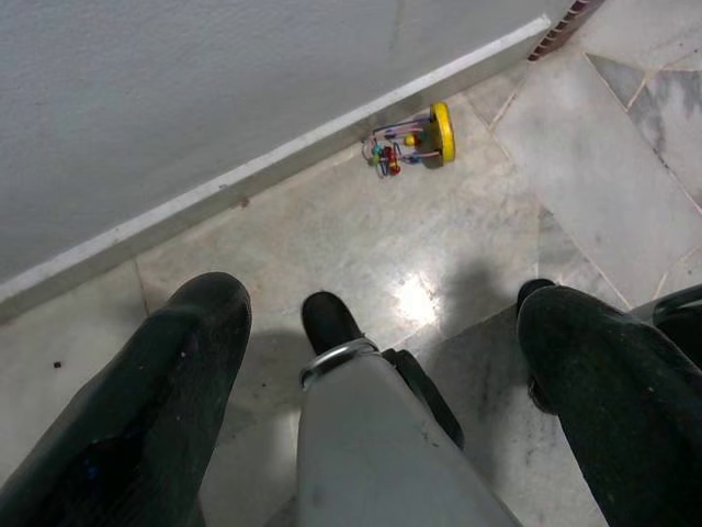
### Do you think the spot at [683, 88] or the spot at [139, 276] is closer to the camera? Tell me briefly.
The spot at [139, 276] is closest.

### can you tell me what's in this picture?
a view down at a marble-look floor with a colourful bead toy on its side by a pale wall, and dark leg-like shapes and a grey part with a metal ring at the bottom.

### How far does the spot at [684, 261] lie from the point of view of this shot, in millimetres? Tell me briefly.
The spot at [684, 261] sits about 703 mm away.

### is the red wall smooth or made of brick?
the wall is pale grey, not red

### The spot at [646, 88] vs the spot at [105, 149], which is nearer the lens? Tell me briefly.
The spot at [105, 149] is closer.

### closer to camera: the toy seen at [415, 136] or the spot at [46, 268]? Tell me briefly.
The spot at [46, 268] is closest.

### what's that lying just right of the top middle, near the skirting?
a bead maze toy

